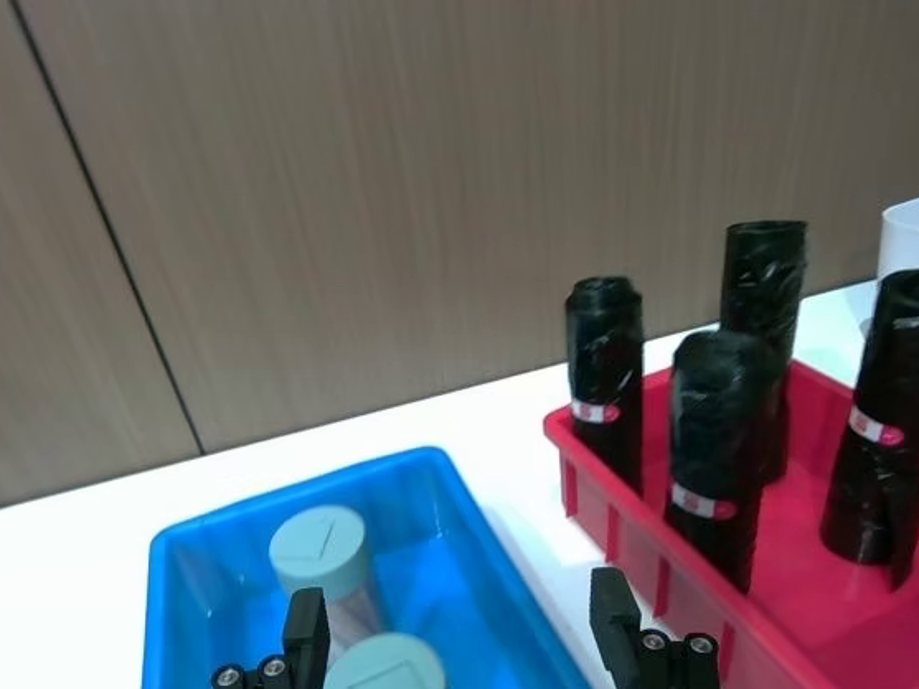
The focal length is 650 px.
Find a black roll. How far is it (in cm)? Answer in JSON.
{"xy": [603, 305], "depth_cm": 34.5}
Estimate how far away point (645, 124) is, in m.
0.526
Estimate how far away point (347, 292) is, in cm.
53.1
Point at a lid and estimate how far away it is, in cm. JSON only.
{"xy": [317, 551], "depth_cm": 32.1}
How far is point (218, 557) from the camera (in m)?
0.384
